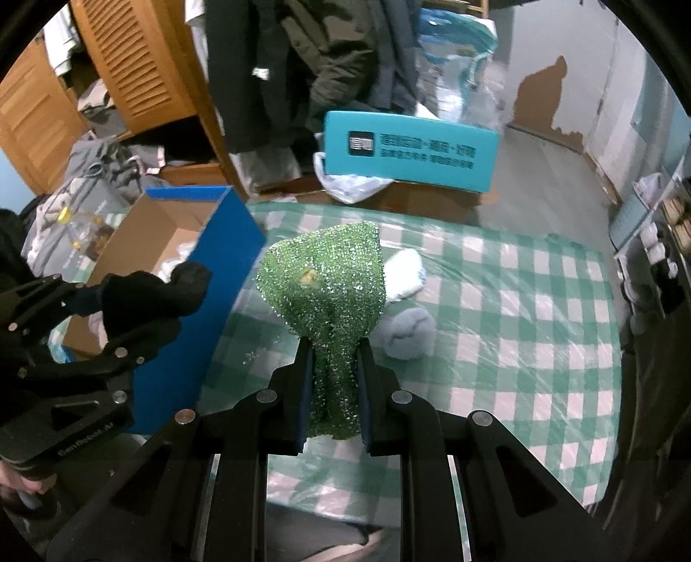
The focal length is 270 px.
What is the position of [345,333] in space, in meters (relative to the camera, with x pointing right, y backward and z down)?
(0.005, -0.111, 0.023)

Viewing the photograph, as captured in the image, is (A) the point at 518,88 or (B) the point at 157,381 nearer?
(B) the point at 157,381

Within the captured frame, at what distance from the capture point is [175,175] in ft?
2.86

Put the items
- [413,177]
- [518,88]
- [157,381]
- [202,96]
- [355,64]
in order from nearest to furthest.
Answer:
[157,381], [355,64], [413,177], [202,96], [518,88]

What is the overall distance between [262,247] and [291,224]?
0.06 meters

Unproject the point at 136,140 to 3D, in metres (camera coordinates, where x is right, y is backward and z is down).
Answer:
(-0.855, -0.794, -0.603)

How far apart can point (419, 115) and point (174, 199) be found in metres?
0.46

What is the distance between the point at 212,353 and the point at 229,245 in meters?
0.14

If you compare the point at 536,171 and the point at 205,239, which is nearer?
the point at 205,239

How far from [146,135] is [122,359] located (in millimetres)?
1207

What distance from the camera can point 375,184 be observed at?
50.1cm

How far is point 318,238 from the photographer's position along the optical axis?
134 millimetres

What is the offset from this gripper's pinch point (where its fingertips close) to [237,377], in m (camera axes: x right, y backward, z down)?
(-0.118, -0.161, 0.081)

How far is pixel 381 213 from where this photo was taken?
37.5 cm

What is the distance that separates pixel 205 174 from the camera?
33.00 inches

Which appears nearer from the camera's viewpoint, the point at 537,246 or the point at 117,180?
the point at 537,246

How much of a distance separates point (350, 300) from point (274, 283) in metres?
0.04

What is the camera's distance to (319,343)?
0.11 meters

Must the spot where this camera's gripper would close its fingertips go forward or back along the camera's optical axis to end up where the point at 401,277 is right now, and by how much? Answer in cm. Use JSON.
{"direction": "forward", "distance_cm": 17.6}

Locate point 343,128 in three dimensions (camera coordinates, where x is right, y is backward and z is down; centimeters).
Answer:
(1.8, -44.8, -28.7)

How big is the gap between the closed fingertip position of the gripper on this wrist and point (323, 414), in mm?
33

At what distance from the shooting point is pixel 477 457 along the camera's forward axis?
50mm

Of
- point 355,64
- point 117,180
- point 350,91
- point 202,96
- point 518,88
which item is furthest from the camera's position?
point 518,88

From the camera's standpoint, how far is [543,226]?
784 mm

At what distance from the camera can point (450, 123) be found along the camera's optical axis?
394mm

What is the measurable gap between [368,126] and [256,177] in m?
0.48

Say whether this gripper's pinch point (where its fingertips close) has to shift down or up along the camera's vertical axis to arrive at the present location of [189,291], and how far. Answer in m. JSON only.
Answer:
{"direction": "up", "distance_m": 0.030}
